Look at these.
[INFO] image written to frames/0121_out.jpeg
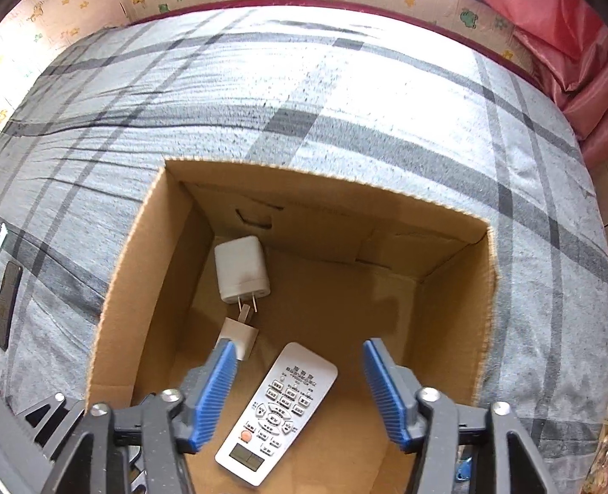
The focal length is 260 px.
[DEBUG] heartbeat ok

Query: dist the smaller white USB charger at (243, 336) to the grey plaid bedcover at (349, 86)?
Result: 0.383 m
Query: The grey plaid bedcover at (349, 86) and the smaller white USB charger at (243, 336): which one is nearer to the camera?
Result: The smaller white USB charger
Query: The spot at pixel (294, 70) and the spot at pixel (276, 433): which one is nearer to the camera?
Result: The spot at pixel (276, 433)
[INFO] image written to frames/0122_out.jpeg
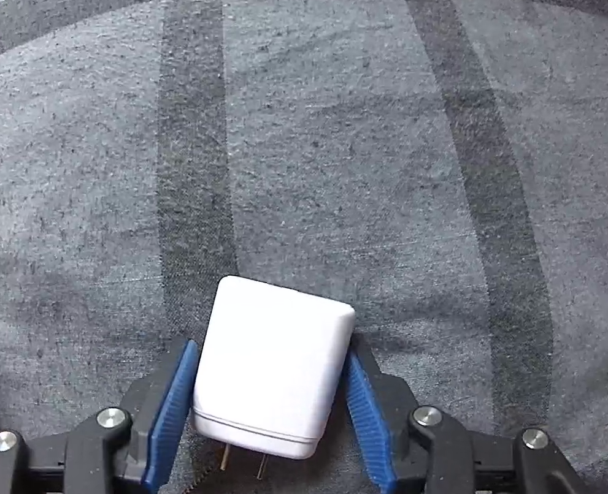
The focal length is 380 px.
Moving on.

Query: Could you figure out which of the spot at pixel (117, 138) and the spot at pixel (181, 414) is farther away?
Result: The spot at pixel (117, 138)
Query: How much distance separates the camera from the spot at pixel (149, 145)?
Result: 0.134 m
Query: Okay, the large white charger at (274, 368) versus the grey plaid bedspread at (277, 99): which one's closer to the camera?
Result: The large white charger
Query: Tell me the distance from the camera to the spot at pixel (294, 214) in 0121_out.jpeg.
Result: 0.185 m
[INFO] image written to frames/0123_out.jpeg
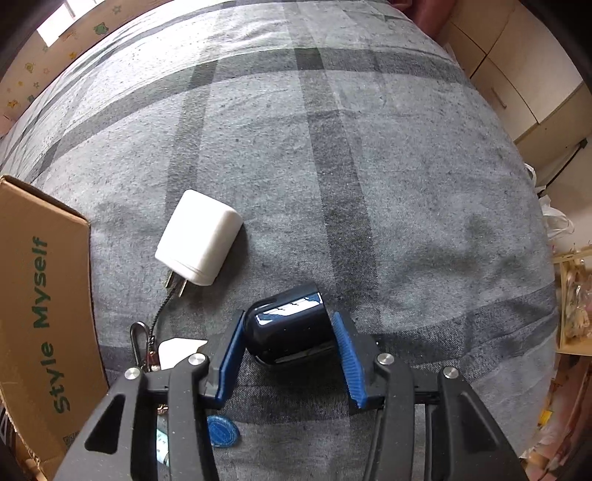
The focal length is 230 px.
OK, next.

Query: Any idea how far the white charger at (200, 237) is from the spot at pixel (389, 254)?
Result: 0.117 m
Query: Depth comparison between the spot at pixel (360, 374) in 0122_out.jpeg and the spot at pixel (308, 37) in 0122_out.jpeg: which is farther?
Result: The spot at pixel (308, 37) in 0122_out.jpeg
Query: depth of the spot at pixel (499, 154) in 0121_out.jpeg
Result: 0.317 m
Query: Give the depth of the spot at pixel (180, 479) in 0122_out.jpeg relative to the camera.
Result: 0.116 m
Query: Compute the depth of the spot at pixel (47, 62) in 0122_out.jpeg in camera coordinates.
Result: 0.138 m
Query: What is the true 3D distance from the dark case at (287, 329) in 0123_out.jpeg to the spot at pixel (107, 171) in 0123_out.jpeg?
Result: 0.231 m
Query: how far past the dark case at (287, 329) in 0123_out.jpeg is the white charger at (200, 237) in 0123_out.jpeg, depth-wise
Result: 0.028 m
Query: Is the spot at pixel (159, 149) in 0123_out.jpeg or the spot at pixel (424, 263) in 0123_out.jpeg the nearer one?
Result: The spot at pixel (424, 263) in 0123_out.jpeg
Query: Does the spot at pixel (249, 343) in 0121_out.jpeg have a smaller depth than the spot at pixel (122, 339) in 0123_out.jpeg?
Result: No
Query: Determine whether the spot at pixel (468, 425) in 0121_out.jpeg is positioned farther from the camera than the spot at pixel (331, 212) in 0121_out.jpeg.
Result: No
